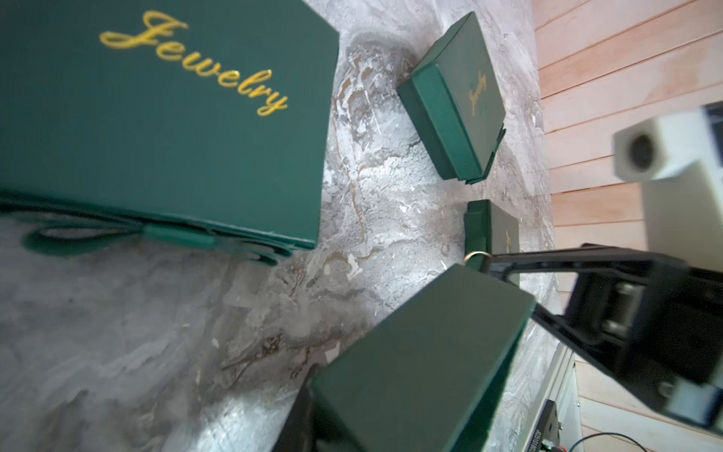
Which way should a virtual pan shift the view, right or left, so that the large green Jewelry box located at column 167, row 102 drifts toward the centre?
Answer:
left
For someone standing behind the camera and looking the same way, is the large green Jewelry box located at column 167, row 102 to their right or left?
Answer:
left
